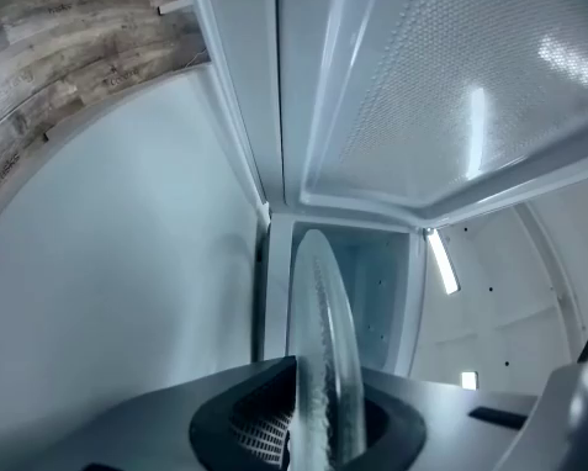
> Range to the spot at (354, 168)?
14.8 cm
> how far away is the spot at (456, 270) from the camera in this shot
245.1 cm
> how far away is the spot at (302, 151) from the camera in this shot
11.9 cm
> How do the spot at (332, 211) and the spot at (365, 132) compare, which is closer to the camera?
the spot at (365, 132)
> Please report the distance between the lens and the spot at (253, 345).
23.6 cm
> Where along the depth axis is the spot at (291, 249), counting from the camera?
24.2 cm
